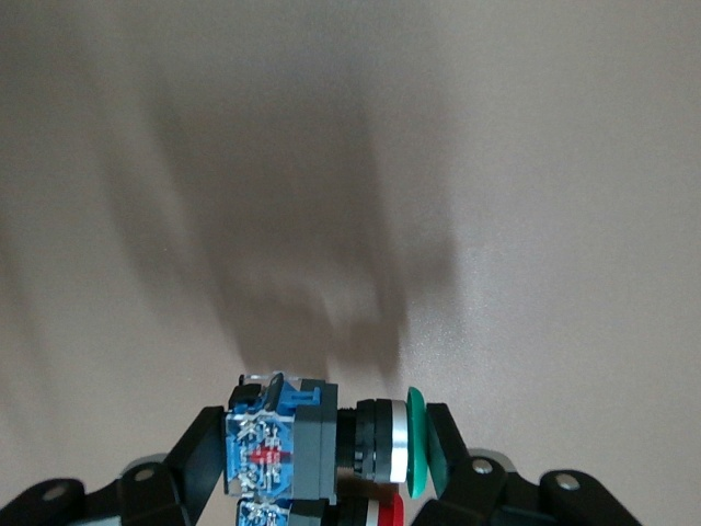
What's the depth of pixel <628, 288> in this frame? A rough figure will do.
roughly 19 cm

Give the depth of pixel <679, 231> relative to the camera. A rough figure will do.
roughly 18 cm

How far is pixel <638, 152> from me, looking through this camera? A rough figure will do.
roughly 18 cm

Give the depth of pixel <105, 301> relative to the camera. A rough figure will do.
roughly 20 cm

